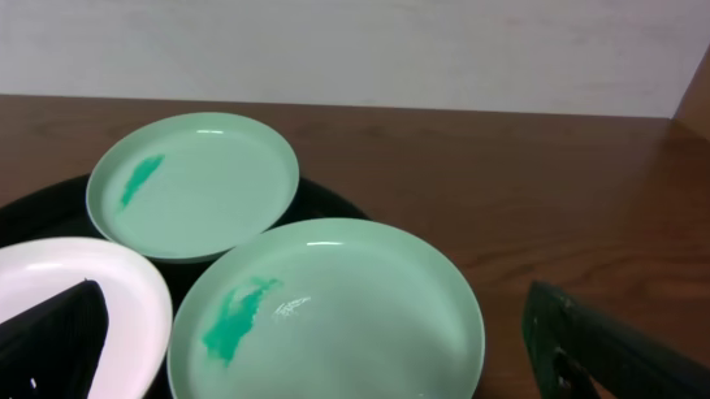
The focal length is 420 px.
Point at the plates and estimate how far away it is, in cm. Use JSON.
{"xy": [195, 185], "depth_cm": 39.0}
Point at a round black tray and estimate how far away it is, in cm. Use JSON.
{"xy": [13, 229], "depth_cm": 34.8}
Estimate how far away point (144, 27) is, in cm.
54.6
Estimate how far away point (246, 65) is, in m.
0.568
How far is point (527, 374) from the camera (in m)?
0.255
